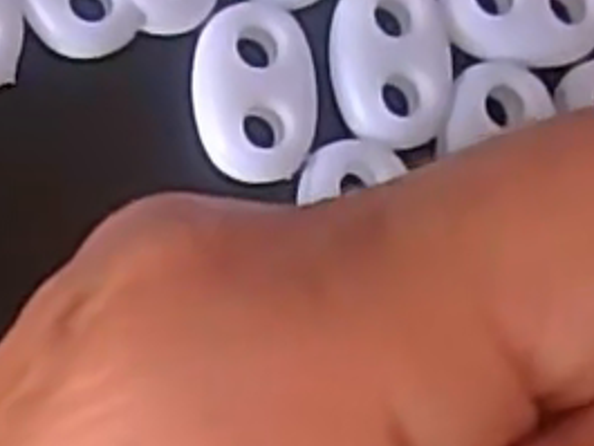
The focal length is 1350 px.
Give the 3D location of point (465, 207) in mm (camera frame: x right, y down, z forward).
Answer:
(12, -1, 103)

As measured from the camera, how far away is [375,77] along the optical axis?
177 mm

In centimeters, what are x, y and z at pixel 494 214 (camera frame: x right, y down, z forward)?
(1.4, -0.1, 10.3)

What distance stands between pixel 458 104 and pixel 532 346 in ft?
0.27

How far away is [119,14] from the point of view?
0.552ft

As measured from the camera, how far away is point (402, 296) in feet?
0.32

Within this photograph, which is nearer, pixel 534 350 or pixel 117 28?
pixel 534 350

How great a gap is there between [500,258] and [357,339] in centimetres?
1.3

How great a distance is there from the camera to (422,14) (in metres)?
0.18

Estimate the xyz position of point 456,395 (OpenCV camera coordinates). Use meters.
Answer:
(0.011, 0.012, 0.097)

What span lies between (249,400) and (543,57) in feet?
0.34

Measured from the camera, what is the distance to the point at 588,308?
10.2 cm

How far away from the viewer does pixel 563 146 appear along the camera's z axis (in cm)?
10.8

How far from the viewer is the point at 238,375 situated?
0.09 meters

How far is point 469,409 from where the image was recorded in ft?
0.32

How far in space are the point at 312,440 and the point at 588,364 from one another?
0.95 inches

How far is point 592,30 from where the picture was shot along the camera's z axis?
18.8cm
